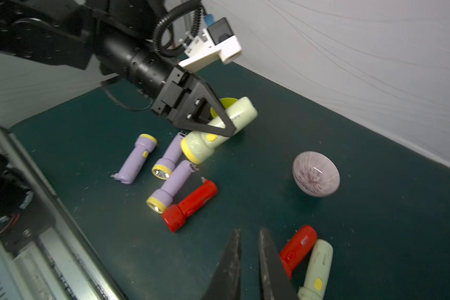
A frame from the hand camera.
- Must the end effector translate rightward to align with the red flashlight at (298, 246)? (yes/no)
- Yes.
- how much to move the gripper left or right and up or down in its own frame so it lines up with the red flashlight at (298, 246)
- Right 3.9 inches, down 9.6 inches.
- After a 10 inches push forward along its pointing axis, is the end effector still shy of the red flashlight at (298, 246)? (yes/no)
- No.
